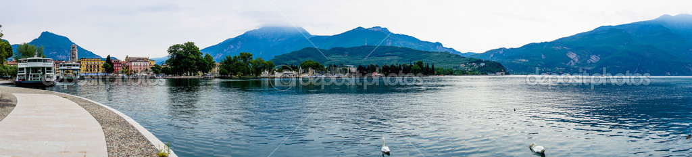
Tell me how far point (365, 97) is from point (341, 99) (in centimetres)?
597

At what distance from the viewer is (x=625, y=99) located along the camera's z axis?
44969 mm

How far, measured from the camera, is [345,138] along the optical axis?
17.1 meters

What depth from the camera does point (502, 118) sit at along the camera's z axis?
25.6m

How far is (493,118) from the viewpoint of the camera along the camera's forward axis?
25.6m

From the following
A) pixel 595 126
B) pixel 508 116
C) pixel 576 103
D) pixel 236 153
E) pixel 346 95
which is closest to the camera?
pixel 236 153

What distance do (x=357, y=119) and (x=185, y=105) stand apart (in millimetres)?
17935

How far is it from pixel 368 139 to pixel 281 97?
30387 mm

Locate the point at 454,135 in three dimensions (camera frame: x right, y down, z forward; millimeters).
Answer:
(5530, 2912, 18219)

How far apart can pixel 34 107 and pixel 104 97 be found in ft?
77.6

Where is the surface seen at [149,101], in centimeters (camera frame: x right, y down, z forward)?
(-2014, 238, 3653)

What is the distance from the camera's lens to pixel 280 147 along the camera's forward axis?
48.6 ft

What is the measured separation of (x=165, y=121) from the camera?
866 inches

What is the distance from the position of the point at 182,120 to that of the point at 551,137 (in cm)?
2128

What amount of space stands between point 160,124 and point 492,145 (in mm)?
17820

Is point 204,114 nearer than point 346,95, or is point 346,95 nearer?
point 204,114

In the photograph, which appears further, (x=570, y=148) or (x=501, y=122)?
(x=501, y=122)

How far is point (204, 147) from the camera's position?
14.4 m

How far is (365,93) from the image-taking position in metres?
55.0

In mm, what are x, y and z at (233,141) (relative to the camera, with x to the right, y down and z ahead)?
(-4987, 2800, 15836)

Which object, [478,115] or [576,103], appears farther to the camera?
[576,103]

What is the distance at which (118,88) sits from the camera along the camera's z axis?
219 feet

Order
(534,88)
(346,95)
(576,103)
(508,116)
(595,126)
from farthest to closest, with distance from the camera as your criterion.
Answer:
(534,88)
(346,95)
(576,103)
(508,116)
(595,126)
